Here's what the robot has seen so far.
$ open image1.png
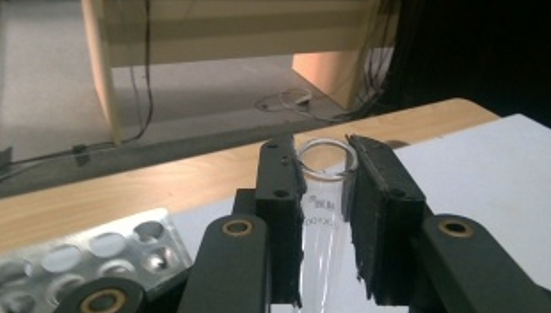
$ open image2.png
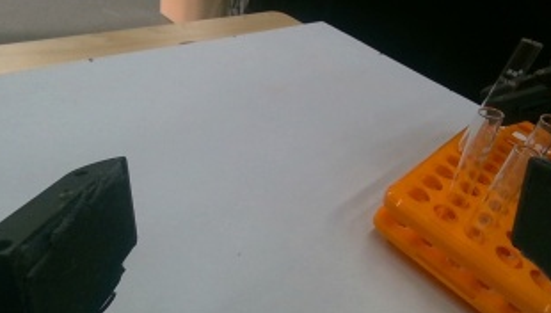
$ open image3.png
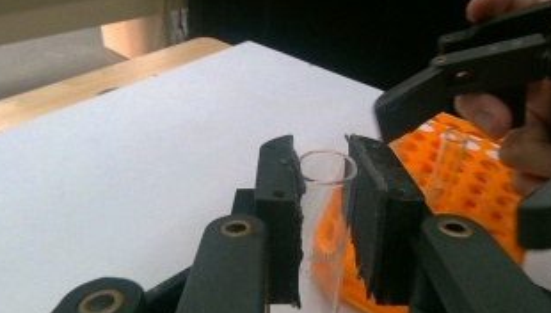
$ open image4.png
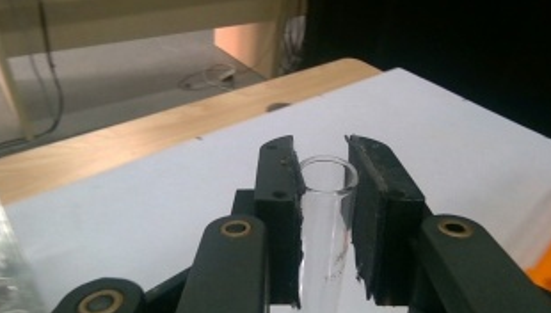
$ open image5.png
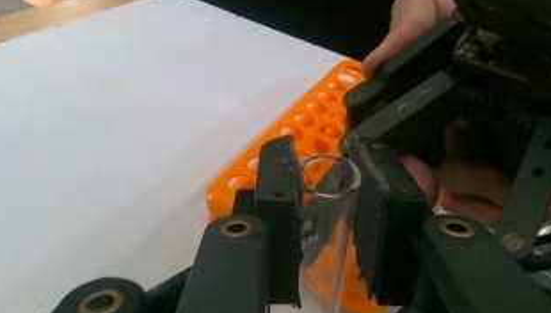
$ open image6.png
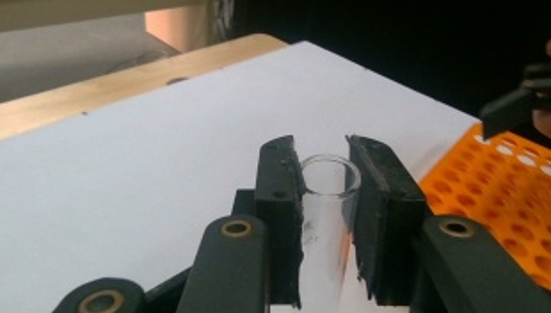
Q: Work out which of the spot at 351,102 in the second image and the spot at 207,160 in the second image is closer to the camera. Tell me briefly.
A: I'd say the spot at 207,160 in the second image.
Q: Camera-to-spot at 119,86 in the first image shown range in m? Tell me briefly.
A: 1.59 m from the camera.
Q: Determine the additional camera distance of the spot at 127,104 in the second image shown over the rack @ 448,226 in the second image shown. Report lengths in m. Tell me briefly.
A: It's 0.12 m farther away.
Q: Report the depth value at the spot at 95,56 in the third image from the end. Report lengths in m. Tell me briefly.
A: Looks like 2.13 m.
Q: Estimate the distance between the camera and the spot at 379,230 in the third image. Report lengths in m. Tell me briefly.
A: The depth is 0.08 m.
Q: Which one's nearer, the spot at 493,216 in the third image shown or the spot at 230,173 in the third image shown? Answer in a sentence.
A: The nearer one is the spot at 493,216 in the third image shown.
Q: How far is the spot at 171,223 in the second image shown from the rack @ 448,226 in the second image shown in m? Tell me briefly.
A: They're about 0.19 m apart.
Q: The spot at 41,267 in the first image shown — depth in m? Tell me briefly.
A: The depth is 0.20 m.
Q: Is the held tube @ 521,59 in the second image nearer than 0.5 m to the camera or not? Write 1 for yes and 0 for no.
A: 1
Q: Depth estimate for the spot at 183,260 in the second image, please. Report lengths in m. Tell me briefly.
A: 0.25 m.
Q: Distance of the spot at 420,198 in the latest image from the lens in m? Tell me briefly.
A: 0.08 m from the camera.
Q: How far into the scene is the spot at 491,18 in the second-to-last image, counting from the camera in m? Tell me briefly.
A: I'd estimate 0.12 m.
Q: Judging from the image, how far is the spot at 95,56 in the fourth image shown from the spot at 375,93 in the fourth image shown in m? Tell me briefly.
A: It's about 1.98 m.
